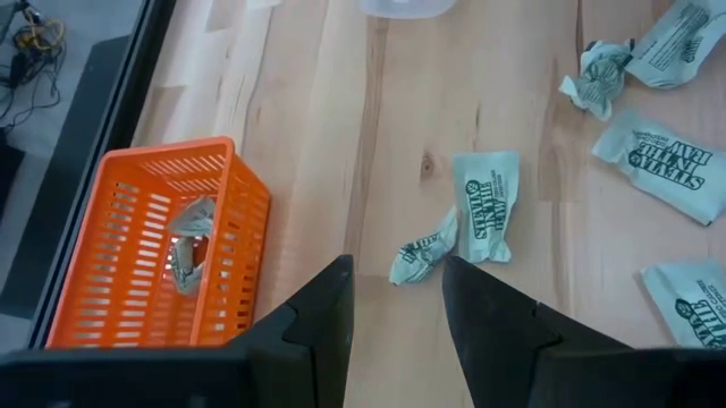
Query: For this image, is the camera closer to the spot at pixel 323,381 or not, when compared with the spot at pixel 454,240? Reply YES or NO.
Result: YES
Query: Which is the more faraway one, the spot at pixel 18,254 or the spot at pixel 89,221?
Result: the spot at pixel 18,254
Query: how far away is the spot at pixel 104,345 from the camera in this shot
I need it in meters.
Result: 0.235 metres
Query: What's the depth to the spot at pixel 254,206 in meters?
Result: 0.232 metres
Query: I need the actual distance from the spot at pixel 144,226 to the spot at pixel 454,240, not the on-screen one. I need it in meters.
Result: 0.216 metres
